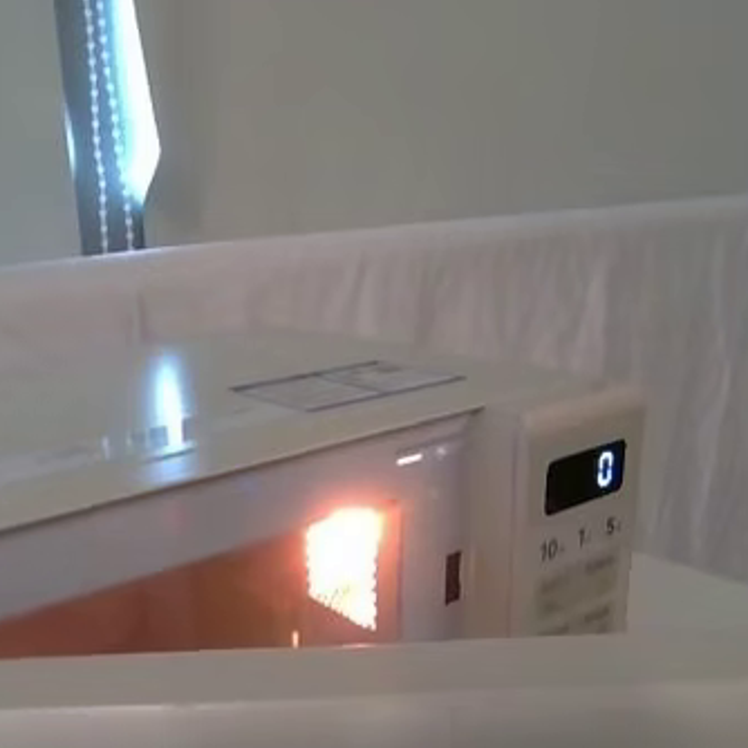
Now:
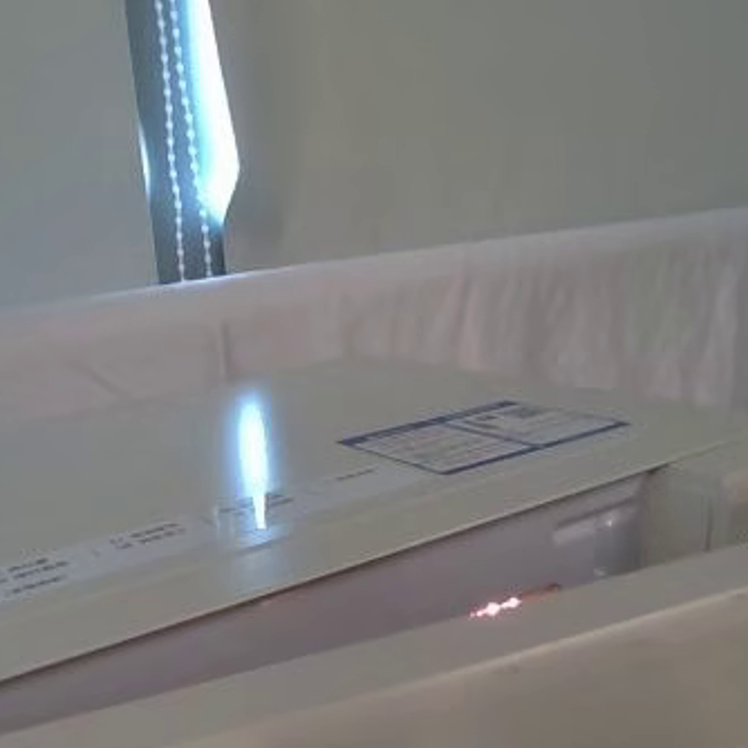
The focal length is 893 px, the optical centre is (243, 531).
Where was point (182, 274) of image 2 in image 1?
[104, 247]
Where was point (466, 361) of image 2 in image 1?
[361, 336]
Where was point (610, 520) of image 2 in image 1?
[441, 450]
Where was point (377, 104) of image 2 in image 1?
[289, 97]
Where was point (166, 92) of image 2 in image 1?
[92, 78]
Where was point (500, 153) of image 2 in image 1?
[404, 148]
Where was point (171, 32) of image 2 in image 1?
[97, 22]
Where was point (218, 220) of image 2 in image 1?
[139, 200]
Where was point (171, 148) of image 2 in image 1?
[96, 131]
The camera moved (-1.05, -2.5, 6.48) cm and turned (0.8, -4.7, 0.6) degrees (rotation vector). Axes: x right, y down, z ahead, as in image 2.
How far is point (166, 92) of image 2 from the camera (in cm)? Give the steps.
In image 1: (92, 78)
Lens distortion: small
With the camera's turn undone = (92, 78) rotated by (-0.8, 4.7, -0.6) degrees = (163, 99)
Disparity in y = 99 − 92 = 7 px, too small to triangulate
Depth ≈ 74.6 cm
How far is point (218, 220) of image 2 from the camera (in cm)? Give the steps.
In image 1: (139, 200)
Lens distortion: small
With the camera's turn undone = (139, 200) rotated by (-0.8, 4.7, -0.6) degrees = (210, 217)
Disparity in x = 210 − 218 = -8 px, too small to triangulate
Depth ≈ 79.4 cm
